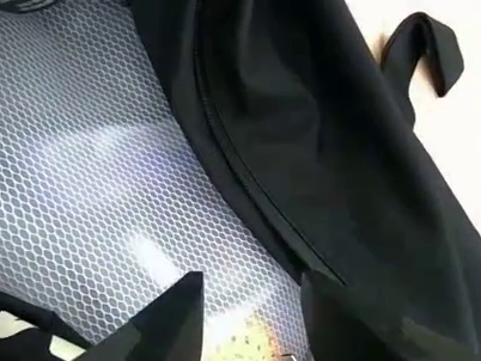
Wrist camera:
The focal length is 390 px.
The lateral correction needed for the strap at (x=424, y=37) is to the right.
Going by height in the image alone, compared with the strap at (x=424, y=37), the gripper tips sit lower.
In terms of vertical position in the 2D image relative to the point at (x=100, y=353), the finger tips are further up.
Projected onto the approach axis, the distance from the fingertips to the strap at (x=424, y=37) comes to 30.4 cm.
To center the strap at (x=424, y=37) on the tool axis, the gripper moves 18.7 cm right and 8.9 cm up.
